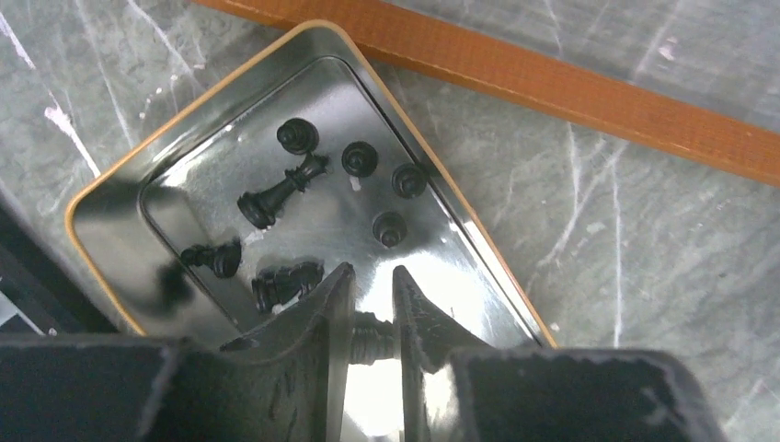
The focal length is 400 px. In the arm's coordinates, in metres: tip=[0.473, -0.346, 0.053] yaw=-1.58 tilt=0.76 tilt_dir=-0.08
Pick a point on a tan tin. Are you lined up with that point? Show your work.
Tan tin: at (323, 110)
Where the gripper would land if it went straight down: (370, 249)
Offset right in the picture ≈ -0.022 m
Offset up in the picture ≈ 0.063 m
Picture right, in the arm's axes = (cos(yaw), sin(yaw)) = (cos(-1.58), sin(-1.58)) = (-0.009, -1.000)
Picture up, in the arm's axes = (-sin(yaw), cos(yaw)) = (1.000, -0.009)
Move = offset right × picture right + offset up × picture up = -0.022 × (-0.009, -1.000) + 0.063 × (1.000, -0.009) = (0.063, 0.021) m
Target = tip + move = (0.473, -0.346) + (0.063, 0.021) = (0.536, -0.325) m
Distance to move = √(0.063² + 0.021²) = 0.066 m
Lined up (within 0.02 m)? 0.066 ≥ 0.02, so no
